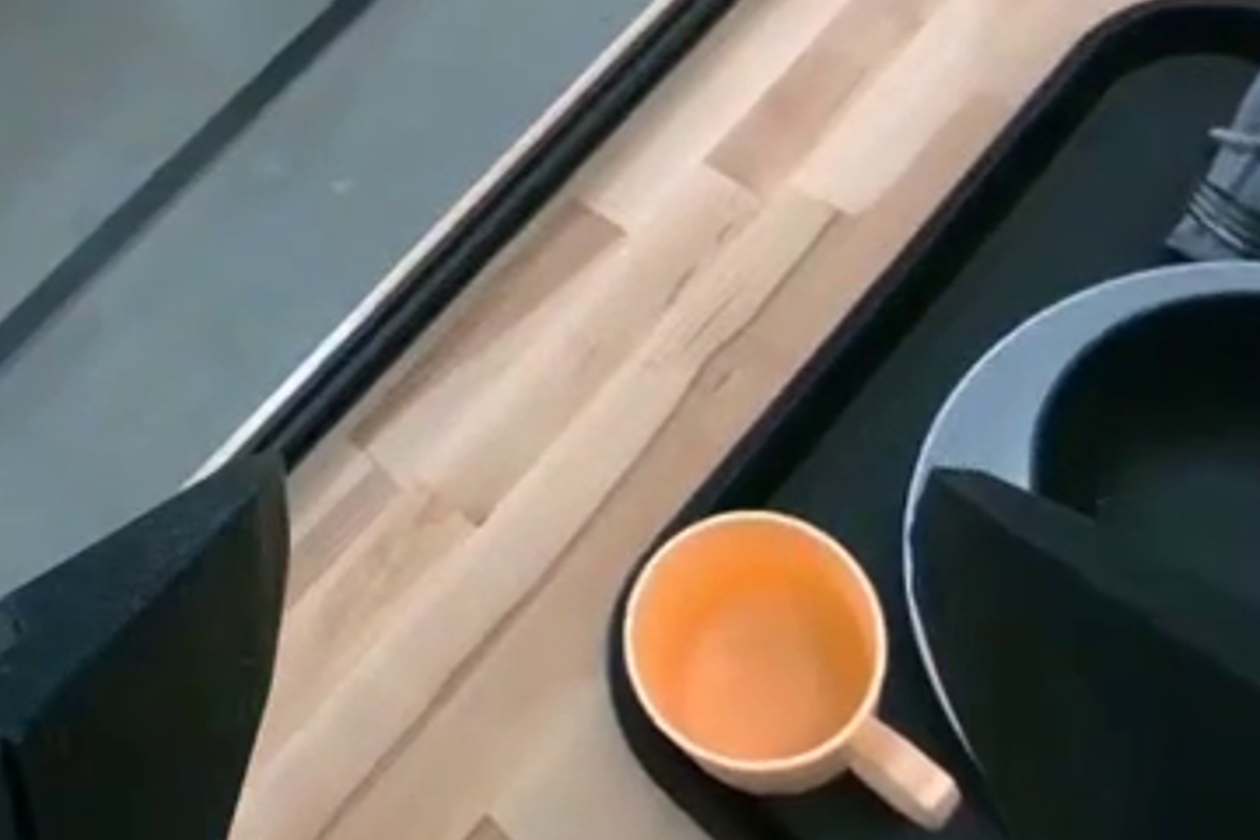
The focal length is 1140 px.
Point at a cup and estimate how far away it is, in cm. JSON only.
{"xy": [754, 610], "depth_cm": 43.2}
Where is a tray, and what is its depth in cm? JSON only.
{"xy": [1058, 215], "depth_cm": 51.9}
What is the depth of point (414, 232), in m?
1.706
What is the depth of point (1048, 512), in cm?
9.2
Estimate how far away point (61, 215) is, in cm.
195.6
